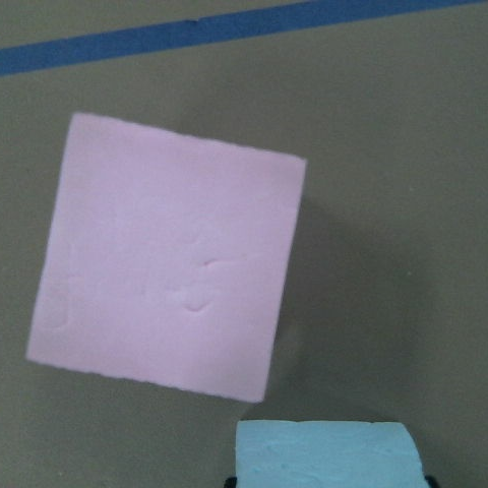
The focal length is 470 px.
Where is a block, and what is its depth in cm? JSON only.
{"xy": [161, 287], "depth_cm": 11.7}
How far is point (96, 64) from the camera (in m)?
0.174
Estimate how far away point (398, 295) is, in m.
0.180
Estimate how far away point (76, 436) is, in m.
0.173
